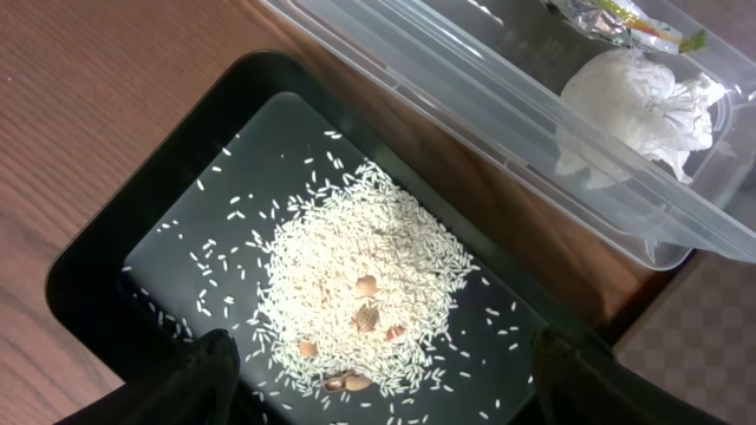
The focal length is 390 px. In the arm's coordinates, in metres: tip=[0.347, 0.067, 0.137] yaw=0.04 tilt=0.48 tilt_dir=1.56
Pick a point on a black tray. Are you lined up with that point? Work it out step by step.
Black tray: at (266, 86)
Spot straight below the gripper: (373, 273)
Offset right in the picture ≈ -0.066 m
Offset up in the picture ≈ 0.112 m
Picture right, in the arm's axes = (cos(yaw), sin(yaw)) = (cos(0.04), sin(0.04)) = (0.999, 0.040)
Picture up, in the arm's axes = (-sin(yaw), cos(yaw)) = (-0.040, 0.999)
Move = offset right × picture right + offset up × picture up = -0.066 × (0.999, 0.040) + 0.112 × (-0.040, 0.999) = (-0.070, 0.109) m
Target = tip + move = (0.347, 0.067) + (-0.070, 0.109) = (0.277, 0.176) m
Distance to move = √((-0.070)² + 0.109²) = 0.130 m
Lined up (within 0.02 m)? 0.130 ≥ 0.02, so no
